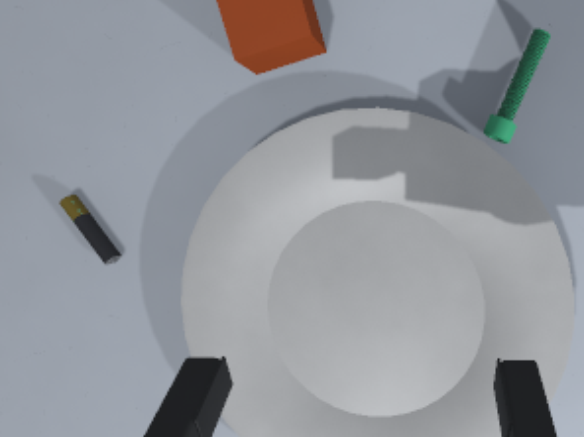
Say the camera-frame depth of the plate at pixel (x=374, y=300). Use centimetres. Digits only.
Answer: 28.9
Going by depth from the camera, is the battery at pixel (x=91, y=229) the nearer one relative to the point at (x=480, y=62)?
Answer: Nope.
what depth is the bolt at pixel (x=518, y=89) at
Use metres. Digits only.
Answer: 0.252
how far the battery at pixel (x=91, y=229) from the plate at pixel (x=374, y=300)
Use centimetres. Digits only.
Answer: 17.4
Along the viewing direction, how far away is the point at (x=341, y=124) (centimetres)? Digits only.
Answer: 28.3
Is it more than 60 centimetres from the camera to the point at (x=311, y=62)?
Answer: Nope.
